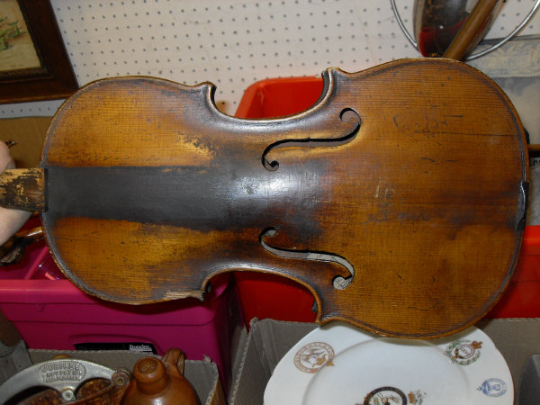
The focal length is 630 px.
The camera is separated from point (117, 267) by 0.483 m.
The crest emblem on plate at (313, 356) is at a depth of 0.557 m.
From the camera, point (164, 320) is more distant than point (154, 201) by 0.097 m.
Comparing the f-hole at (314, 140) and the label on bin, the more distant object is the label on bin.
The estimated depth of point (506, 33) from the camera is 0.649 m.
